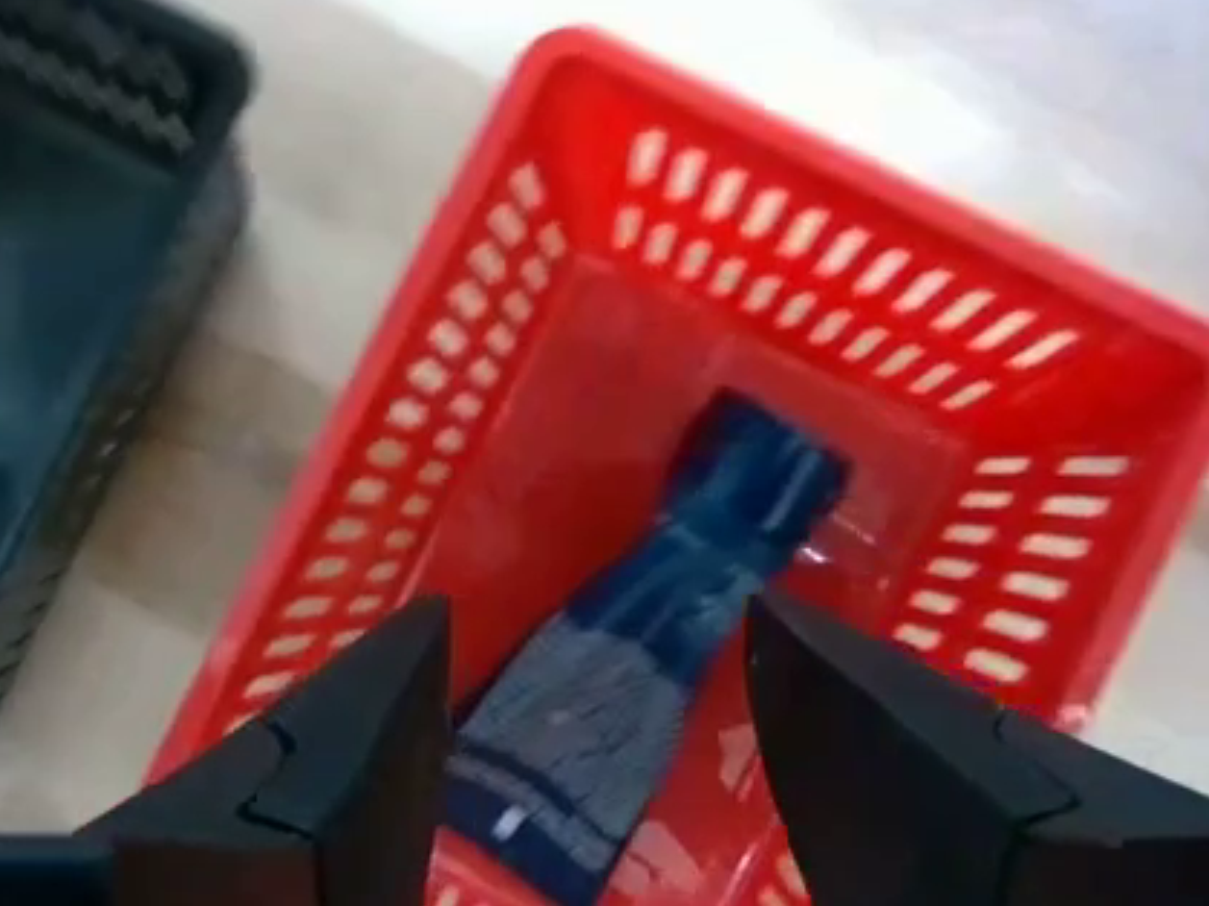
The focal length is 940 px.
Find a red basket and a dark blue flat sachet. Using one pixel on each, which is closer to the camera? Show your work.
Red basket: pixel (913, 206), depth ~ 13.1 cm
Dark blue flat sachet: pixel (653, 621), depth ~ 17.4 cm
Comparison: 13.1 < 17.4
Closer: red basket
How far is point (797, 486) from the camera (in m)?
0.174
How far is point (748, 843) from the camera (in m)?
0.184
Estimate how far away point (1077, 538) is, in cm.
13.9
